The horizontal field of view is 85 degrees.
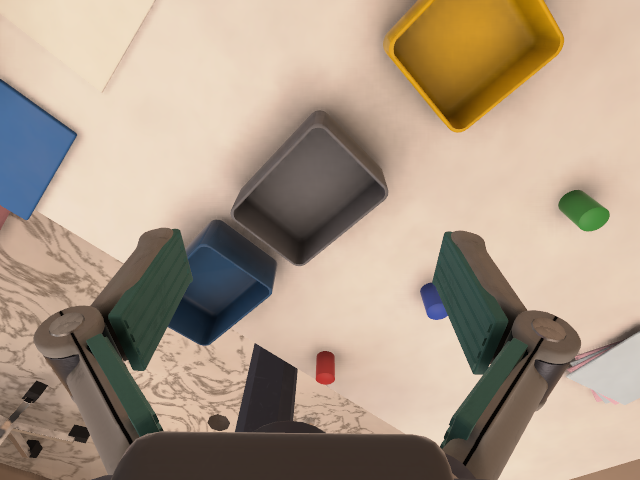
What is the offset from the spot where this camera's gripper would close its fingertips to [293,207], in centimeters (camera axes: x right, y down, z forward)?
(-2.4, -3.9, 22.3)

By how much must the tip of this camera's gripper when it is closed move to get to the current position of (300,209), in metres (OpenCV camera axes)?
(-0.017, -0.037, 0.224)

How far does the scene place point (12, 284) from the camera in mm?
1499

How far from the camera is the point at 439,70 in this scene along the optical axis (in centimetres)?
28.4

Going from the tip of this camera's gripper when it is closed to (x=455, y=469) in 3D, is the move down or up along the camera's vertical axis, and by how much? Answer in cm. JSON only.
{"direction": "down", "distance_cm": 3.5}

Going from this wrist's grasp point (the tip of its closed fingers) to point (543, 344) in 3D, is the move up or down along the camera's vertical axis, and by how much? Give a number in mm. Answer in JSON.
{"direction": "down", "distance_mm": 20}

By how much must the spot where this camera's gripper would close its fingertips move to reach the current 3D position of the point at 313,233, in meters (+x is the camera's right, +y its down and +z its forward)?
(-0.004, -0.013, 0.236)

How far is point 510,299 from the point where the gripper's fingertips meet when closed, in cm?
6.9

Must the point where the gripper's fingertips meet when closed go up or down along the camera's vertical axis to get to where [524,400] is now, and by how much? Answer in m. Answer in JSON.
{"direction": "down", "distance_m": 0.031}

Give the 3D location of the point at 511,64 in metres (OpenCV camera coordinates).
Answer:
(0.151, -0.139, 0.277)

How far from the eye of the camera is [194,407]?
2002 millimetres

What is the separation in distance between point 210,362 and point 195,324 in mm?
1493

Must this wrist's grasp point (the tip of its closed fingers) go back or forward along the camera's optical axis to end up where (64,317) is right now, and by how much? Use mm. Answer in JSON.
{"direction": "back", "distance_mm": 46}

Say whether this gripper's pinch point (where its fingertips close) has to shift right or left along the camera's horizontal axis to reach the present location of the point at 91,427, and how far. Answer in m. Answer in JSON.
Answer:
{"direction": "left", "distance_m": 0.047}

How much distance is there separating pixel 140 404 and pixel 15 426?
266.2 cm

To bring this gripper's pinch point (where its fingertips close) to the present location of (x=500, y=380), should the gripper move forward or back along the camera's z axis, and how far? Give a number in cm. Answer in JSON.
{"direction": "back", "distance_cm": 5.8}

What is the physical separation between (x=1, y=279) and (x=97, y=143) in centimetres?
164.1

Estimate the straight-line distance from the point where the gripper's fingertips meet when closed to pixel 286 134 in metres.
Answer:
0.212

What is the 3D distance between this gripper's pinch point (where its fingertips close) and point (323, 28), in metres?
0.218

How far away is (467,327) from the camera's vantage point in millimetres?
108
